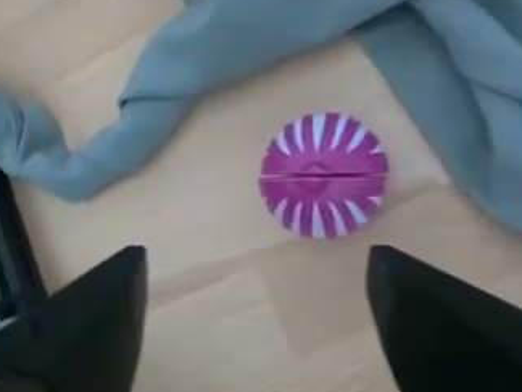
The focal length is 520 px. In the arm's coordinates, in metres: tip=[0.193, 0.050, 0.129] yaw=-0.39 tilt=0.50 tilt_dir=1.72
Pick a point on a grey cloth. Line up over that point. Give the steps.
Grey cloth: pixel (401, 0)
Where the gripper would land: (320, 244)
Error right in the picture: about 0.039 m
Error up in the picture: about 0.105 m
Picture right, in the arm's axes = (cos(yaw), sin(yaw)) = (cos(-0.39), sin(-0.39)) = (0.925, -0.380)
Picture up, in the arm's axes = (-sin(yaw), cos(yaw)) = (0.380, 0.925)
Move = error right * picture right + error up * picture up = 0.039 * (0.925, -0.380) + 0.105 * (0.380, 0.925) = (0.076, 0.082) m
Target = tip + move = (0.193, 0.050) + (0.076, 0.082) = (0.269, 0.132) m
Distance to move = sqrt(0.076^2 + 0.082^2) = 0.112 m
Lined up already (within 0.02 m)? 0.112 >= 0.02, so no
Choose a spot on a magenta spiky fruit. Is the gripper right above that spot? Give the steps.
Magenta spiky fruit: pixel (324, 175)
Where the gripper would land: (320, 244)
Error right in the picture: about 0.006 m
Error up in the picture: about 0.030 m
Picture right, in the arm's axes = (cos(yaw), sin(yaw)) = (cos(-0.39), sin(-0.39)) = (0.925, -0.380)
Picture up, in the arm's axes = (-sin(yaw), cos(yaw)) = (0.380, 0.925)
Move = error right * picture right + error up * picture up = 0.006 * (0.925, -0.380) + 0.030 * (0.380, 0.925) = (0.017, 0.025) m
Target = tip + move = (0.193, 0.050) + (0.017, 0.025) = (0.210, 0.075) m
Distance to move = sqrt(0.017^2 + 0.025^2) = 0.030 m
Lined up (within 0.02 m)? 0.030 >= 0.02, so no
